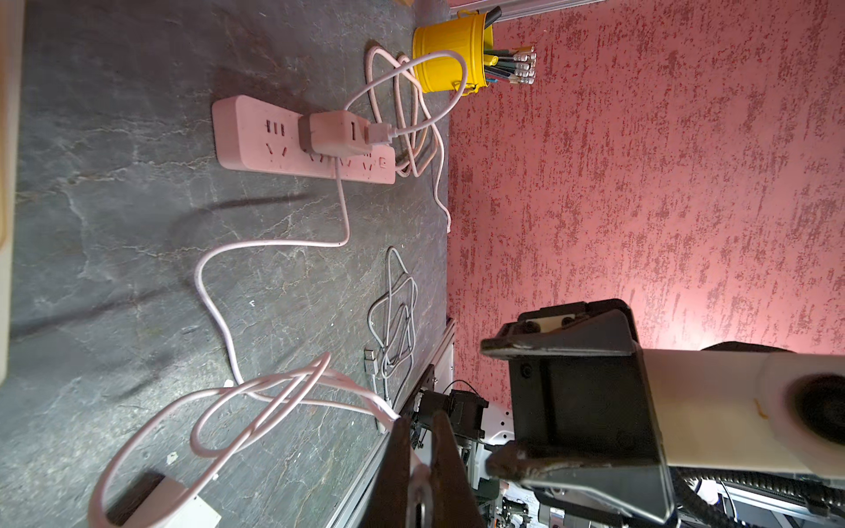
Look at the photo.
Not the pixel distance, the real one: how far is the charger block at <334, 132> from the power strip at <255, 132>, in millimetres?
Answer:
Roughly 53 millimetres in a straight line.
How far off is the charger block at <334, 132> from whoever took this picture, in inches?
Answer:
8.8 inches from the camera.
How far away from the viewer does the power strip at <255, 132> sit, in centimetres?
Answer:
About 20.2 centimetres.
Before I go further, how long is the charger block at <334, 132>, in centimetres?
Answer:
It measures roughly 5.5 centimetres.
